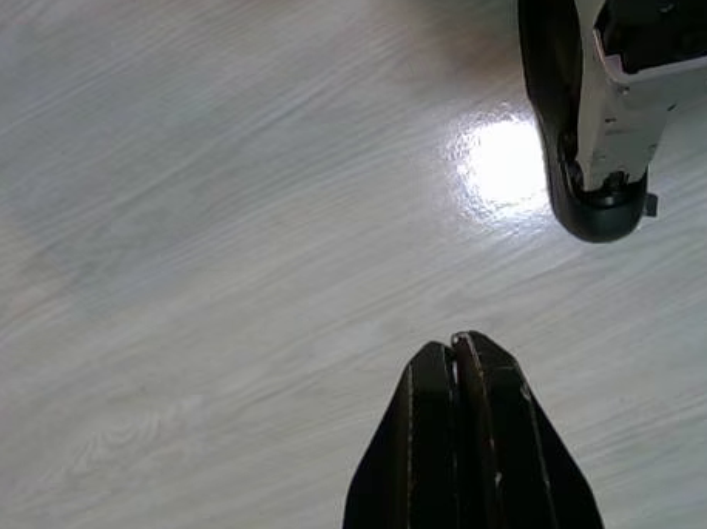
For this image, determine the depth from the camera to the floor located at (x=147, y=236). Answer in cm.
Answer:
49 centimetres
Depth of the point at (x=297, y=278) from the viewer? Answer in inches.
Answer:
19 inches
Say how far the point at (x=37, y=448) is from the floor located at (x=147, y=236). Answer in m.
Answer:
0.24 metres
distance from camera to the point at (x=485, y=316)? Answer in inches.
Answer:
19 inches
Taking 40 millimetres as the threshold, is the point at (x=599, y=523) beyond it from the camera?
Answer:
yes
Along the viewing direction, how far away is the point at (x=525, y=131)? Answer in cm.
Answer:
43 centimetres
